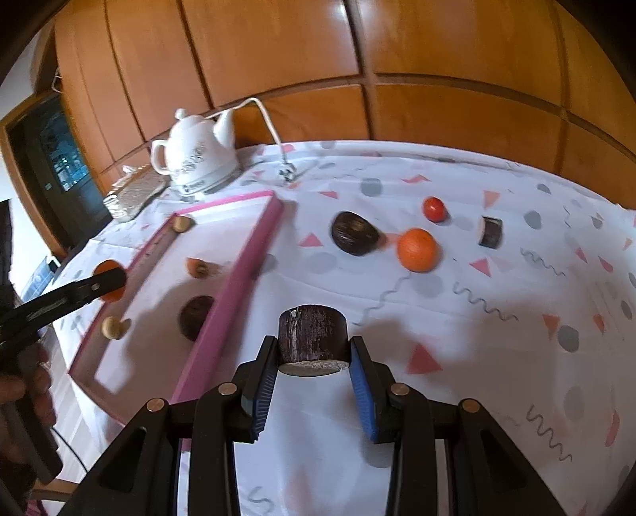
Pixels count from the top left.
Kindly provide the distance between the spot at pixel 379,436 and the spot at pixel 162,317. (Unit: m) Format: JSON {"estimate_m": 0.241}
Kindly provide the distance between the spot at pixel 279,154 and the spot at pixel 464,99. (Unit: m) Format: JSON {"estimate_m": 0.379}
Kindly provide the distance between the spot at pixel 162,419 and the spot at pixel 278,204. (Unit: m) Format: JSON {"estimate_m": 0.286}
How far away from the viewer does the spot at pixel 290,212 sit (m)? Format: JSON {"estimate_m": 0.313}
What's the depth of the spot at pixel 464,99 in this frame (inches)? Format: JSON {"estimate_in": 10.7}
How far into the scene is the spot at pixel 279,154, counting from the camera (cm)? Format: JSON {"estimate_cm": 45.9}
